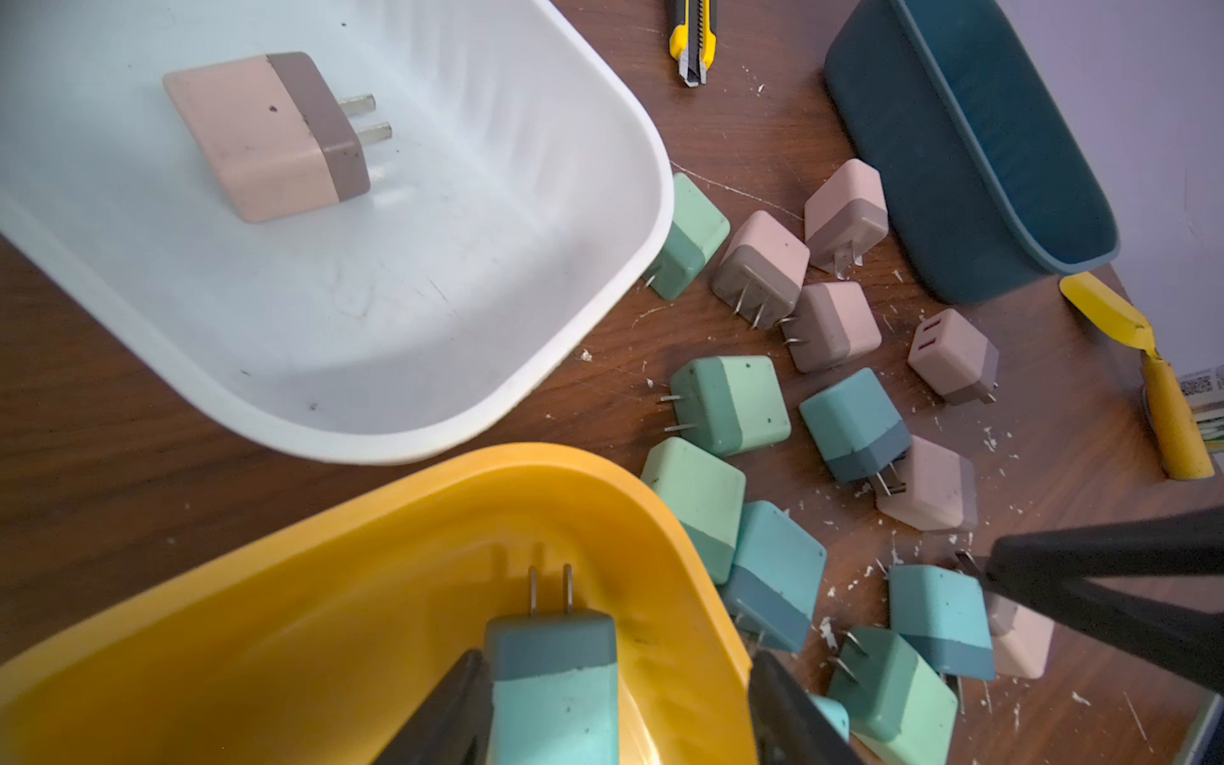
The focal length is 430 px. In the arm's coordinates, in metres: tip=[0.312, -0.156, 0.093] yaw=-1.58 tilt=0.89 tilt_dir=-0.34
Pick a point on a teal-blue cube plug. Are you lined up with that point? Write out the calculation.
Teal-blue cube plug: pixel (553, 689)
Where the gripper would land if it went straight down: (559, 639)
Error right in the picture: about -0.001 m
Error up in the picture: about -0.013 m
Picture right, in the arm's axes = (cos(yaw), sin(yaw)) = (cos(-1.58), sin(-1.58)) = (-0.009, -1.000)
Picture up, in the arm's axes = (-sin(yaw), cos(yaw)) = (1.000, -0.009)
Move = error right * picture right + error up * picture up = -0.001 * (-0.009, -1.000) + (-0.013) * (1.000, -0.009) = (-0.013, 0.001) m
Target = tip + move = (0.312, -0.156) + (-0.013, 0.001) = (0.299, -0.155) m
Distance to move = sqrt((-0.013)^2 + 0.001^2) = 0.013 m
Lined up (within 0.02 m)? 0.013 < 0.02, so yes
